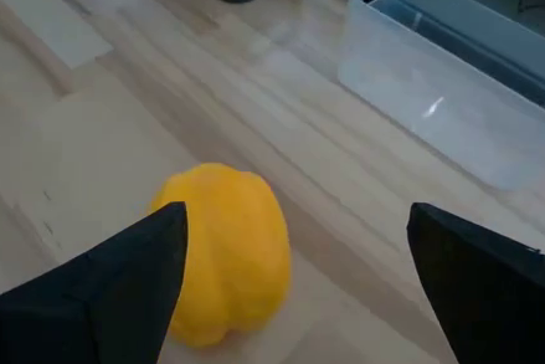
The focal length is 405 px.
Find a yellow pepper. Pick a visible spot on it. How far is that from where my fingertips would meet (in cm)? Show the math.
Where the fingertips would meet: at (302, 218), depth ≈ 10.9 cm
Yellow pepper: at (223, 252), depth ≈ 17.8 cm
Forward = object depth - fingertip depth = 17.8 - 10.9 = 6.9 cm
Right of the fingertips ≈ -2.8 cm
Down from the fingertips ≈ 2.7 cm
Distance = sqrt(forward^2 + right^2 + down^2) = sqrt(6.9^2 + (-2.8)^2 + 2.7^2) = 7.9 cm
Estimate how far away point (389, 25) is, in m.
0.292
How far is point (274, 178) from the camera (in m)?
0.285
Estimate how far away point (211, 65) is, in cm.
35.0
